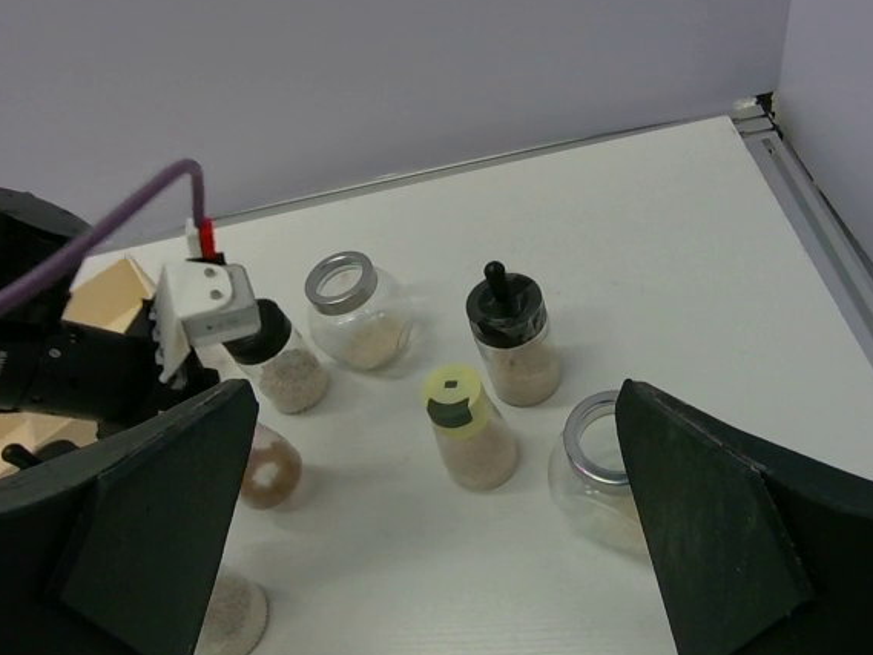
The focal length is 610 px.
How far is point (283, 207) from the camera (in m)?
0.881
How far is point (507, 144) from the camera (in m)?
0.821
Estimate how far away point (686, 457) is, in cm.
10.5
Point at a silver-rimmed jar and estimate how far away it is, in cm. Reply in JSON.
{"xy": [361, 322], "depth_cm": 56.3}
